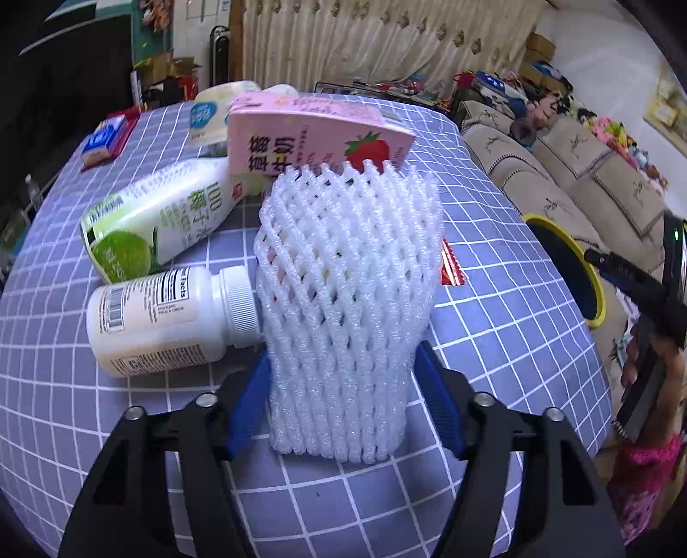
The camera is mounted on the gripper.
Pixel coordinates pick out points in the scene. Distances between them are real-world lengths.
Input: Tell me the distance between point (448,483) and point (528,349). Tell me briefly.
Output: Just about 11.4 cm.
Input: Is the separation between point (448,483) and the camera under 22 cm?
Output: yes
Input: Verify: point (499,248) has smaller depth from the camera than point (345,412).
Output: no
